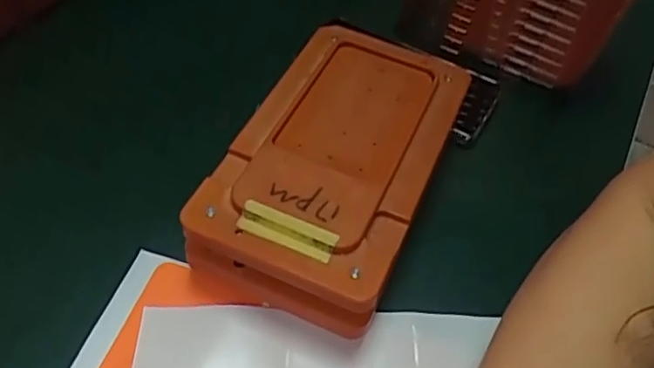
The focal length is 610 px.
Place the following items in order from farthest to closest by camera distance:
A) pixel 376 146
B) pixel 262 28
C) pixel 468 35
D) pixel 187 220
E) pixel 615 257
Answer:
pixel 262 28, pixel 468 35, pixel 376 146, pixel 187 220, pixel 615 257

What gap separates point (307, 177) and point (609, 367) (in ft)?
0.577

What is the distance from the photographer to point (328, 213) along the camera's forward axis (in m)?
0.330

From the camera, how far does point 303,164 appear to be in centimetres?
35.2

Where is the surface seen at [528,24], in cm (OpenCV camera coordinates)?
(16.1, -12.7, 48.8)

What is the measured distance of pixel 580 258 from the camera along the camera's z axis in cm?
29.9

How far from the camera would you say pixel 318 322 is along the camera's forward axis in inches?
13.35

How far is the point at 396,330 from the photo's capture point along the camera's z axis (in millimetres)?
357

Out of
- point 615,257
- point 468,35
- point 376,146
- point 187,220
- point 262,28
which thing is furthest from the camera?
point 262,28

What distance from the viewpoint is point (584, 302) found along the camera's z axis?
27.7 centimetres

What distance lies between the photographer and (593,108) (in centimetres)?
52.1

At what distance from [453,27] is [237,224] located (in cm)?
28.9

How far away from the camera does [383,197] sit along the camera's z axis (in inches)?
13.67

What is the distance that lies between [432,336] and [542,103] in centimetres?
25.1

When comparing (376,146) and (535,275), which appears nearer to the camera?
(535,275)

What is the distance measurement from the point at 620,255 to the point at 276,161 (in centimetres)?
18.2

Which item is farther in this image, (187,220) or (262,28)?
(262,28)

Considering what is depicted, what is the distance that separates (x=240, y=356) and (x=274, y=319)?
0.028 metres

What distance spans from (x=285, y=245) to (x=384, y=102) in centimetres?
12.5

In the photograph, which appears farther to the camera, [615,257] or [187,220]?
[187,220]

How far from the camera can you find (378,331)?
35.6 cm

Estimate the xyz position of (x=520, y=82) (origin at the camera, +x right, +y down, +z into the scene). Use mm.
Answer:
(163, -86, 516)

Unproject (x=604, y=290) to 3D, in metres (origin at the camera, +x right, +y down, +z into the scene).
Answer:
(0.126, 0.048, 0.278)
